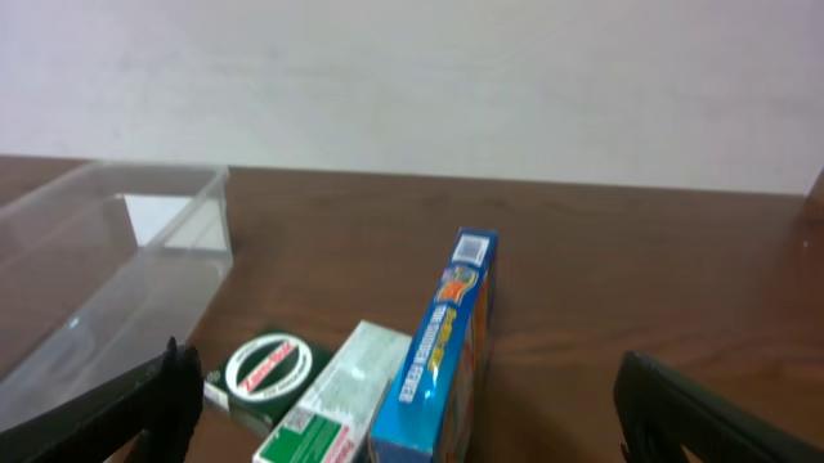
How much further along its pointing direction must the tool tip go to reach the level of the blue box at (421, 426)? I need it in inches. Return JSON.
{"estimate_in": 1.7}

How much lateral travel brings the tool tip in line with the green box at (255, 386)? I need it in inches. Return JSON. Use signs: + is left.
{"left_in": 3.8}

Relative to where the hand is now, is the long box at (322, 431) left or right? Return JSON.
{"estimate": "left"}

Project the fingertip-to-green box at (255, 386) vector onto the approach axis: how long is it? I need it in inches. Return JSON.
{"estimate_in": 5.0}

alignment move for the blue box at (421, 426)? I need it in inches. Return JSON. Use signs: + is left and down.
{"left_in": -0.2, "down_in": 2.5}

